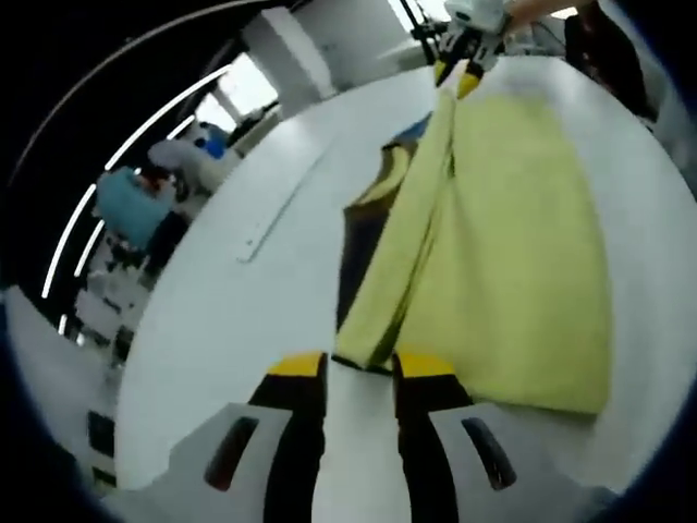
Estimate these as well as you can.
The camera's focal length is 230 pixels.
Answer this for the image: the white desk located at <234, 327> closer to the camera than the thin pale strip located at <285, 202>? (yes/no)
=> yes
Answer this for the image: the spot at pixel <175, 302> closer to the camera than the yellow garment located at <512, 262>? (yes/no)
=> no
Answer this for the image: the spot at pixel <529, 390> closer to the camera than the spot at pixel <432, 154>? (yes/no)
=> yes
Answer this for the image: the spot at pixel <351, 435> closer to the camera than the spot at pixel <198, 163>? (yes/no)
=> yes
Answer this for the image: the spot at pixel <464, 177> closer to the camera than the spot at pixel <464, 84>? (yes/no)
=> yes
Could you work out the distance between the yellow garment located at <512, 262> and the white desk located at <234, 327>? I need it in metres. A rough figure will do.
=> 0.26 metres
